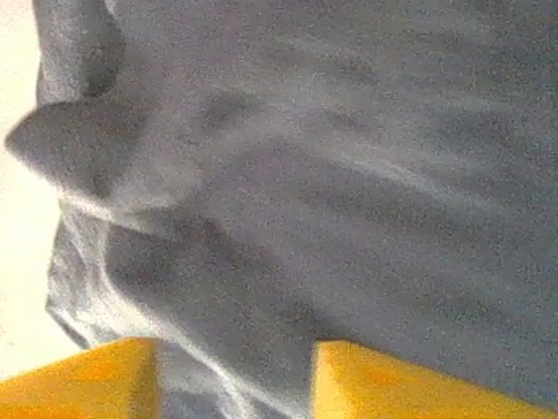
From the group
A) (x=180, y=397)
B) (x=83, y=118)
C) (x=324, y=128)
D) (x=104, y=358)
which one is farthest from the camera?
(x=180, y=397)

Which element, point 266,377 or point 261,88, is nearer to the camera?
point 261,88

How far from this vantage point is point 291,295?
188 mm

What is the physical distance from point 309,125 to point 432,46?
40mm

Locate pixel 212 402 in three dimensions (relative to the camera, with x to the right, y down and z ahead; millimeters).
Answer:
(-24, 67, 228)

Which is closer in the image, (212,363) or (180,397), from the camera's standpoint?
(212,363)

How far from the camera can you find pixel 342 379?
8.1 cm

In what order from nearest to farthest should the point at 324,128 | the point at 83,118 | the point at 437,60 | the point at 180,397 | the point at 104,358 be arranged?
the point at 104,358 → the point at 437,60 → the point at 324,128 → the point at 83,118 → the point at 180,397

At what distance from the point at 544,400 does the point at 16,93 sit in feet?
0.643

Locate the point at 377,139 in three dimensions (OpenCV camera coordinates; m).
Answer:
(0.025, -0.018, 0.162)

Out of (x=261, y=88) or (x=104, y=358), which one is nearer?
(x=104, y=358)

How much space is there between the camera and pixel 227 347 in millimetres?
201

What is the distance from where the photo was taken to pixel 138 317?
0.218 m

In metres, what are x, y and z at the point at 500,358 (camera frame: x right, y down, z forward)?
(0.054, 0.036, 0.166)

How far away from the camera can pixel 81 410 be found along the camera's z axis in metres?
0.071

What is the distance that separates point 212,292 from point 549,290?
0.312 feet

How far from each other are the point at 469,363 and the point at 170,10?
0.409ft

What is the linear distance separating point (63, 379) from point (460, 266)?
0.367ft

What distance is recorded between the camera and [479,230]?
0.518 ft

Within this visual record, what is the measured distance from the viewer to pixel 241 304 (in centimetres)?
19.6

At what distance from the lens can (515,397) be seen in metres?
0.164

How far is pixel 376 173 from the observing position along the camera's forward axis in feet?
0.544

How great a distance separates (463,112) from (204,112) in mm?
75
